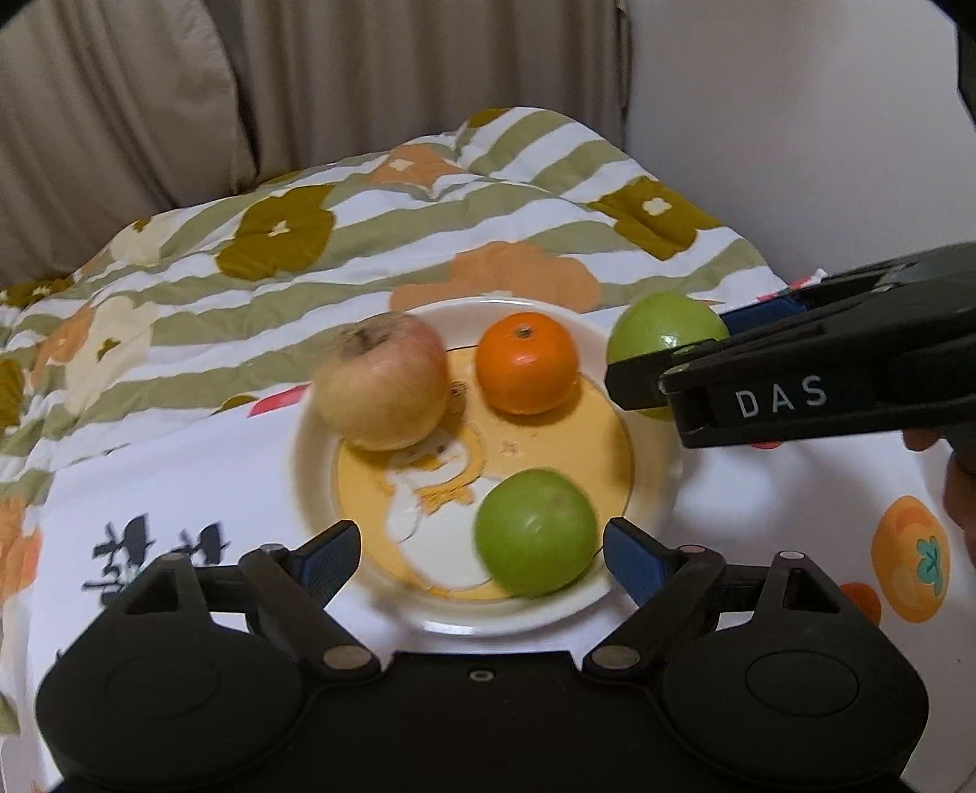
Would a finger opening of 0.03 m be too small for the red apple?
Yep.

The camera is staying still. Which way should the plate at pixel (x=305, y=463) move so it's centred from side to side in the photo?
right

